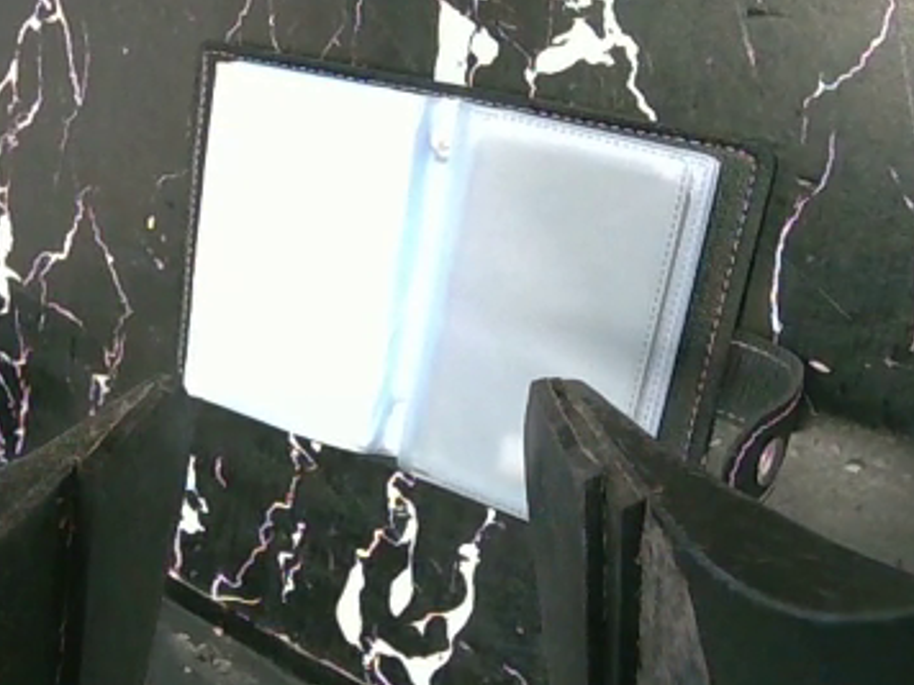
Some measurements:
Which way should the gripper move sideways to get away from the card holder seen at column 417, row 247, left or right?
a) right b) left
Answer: b
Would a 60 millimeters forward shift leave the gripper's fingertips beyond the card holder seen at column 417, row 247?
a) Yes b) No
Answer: b
